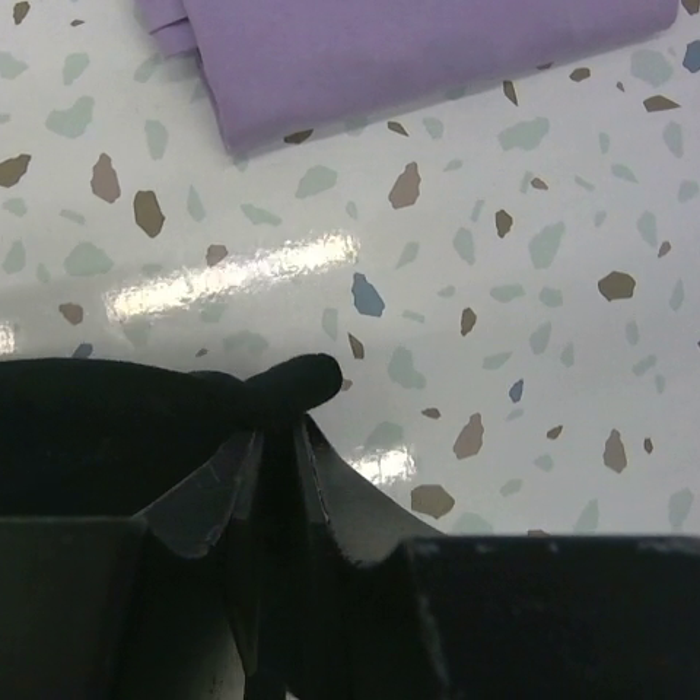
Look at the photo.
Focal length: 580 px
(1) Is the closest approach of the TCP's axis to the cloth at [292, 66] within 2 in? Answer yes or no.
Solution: Yes
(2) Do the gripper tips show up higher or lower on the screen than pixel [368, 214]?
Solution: Lower
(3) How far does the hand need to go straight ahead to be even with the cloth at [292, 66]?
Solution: About 5.7 in
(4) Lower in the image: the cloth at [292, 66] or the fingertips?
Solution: The fingertips
